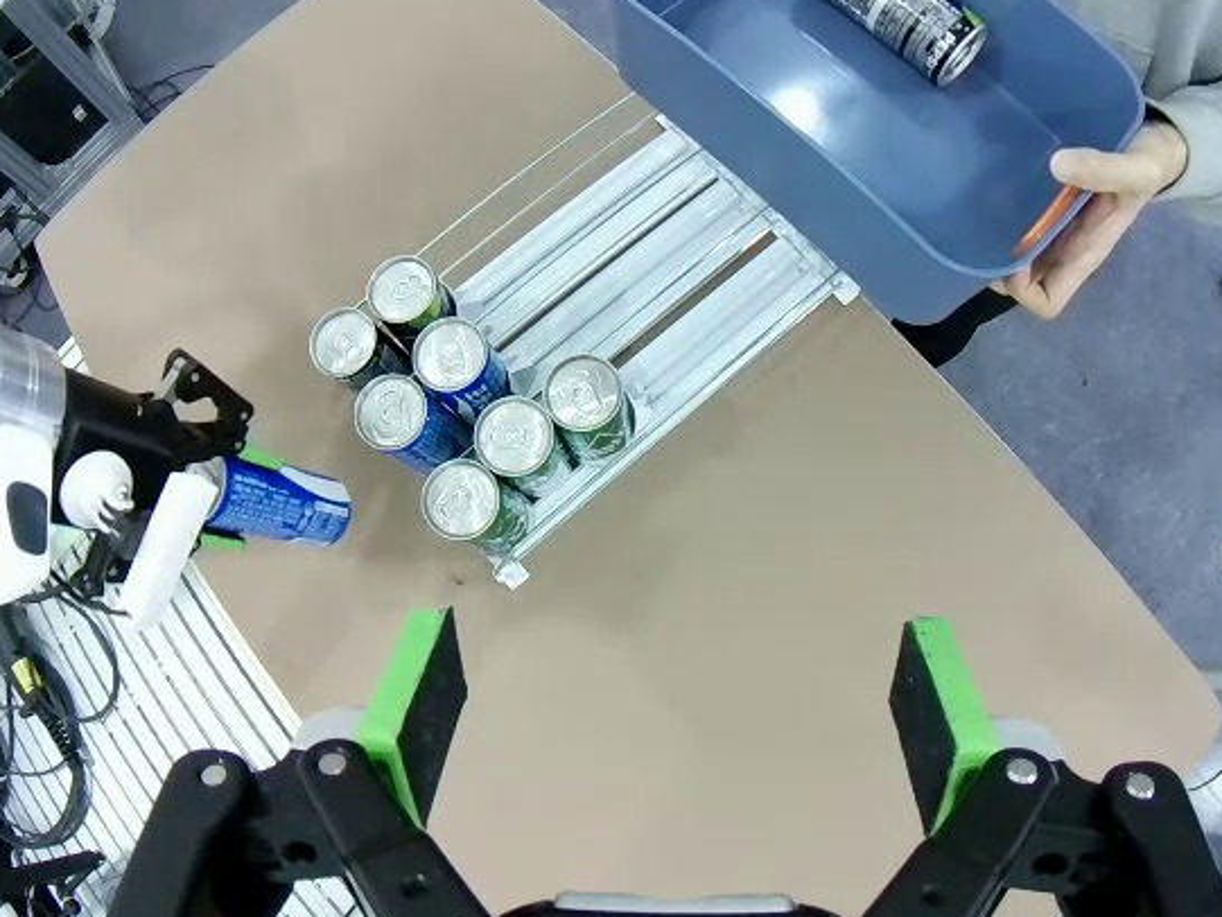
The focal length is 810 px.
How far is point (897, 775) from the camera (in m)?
0.587
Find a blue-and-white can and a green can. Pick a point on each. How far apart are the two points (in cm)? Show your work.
Blue-and-white can: at (407, 425), depth ≈ 51.2 cm
Green can: at (588, 403), depth ≈ 51.5 cm
Offset across the image ≈ 12.0 cm
Depth offset = 51.5 - 51.2 = 0.3 cm
Straight-line distance = √(offset across the image² + depth offset²) = √(12.0² + 0.3²) = 12.0 cm
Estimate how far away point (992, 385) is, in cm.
162.1
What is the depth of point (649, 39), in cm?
43.0
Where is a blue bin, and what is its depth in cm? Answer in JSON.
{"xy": [915, 181], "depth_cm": 47.3}
